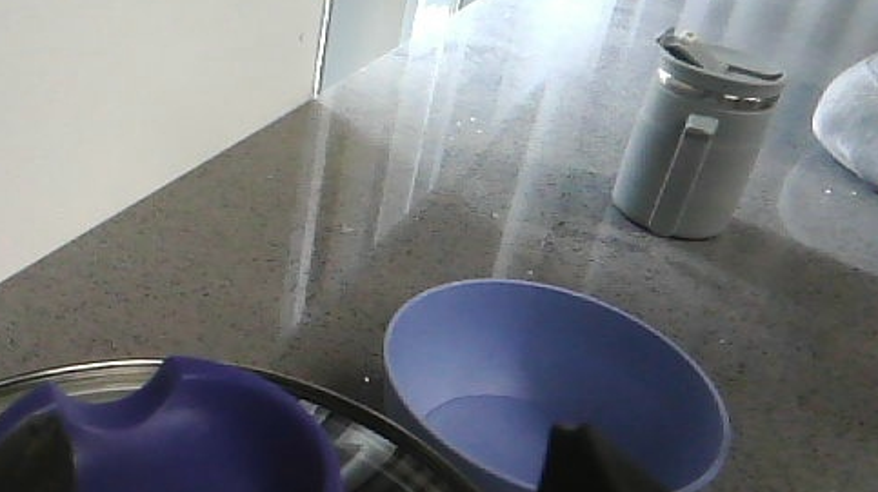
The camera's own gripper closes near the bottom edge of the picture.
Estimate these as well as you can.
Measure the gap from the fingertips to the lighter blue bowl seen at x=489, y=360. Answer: About 14.0 inches from the lighter blue bowl seen at x=489, y=360.
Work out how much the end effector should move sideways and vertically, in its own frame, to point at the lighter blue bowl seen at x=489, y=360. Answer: To line the gripper up with the lighter blue bowl seen at x=489, y=360 in its own frame, it should move 3.8 inches to the right and 6.0 inches down.
